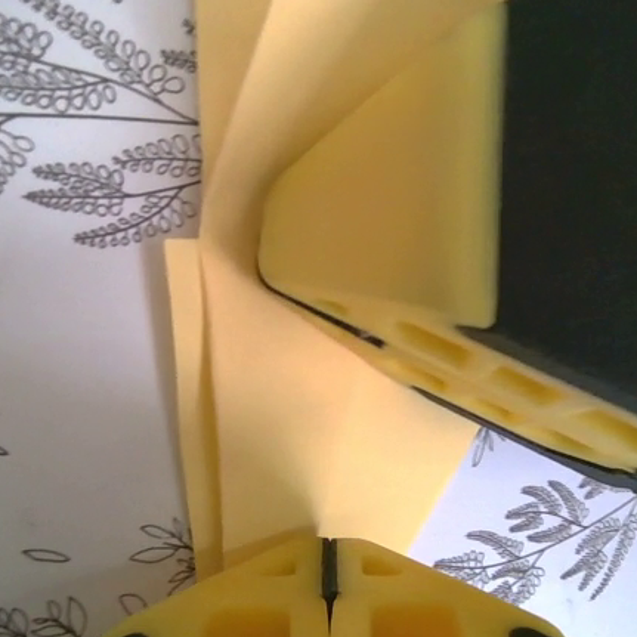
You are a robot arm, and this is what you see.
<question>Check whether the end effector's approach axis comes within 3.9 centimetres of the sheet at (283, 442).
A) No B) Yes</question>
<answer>B</answer>
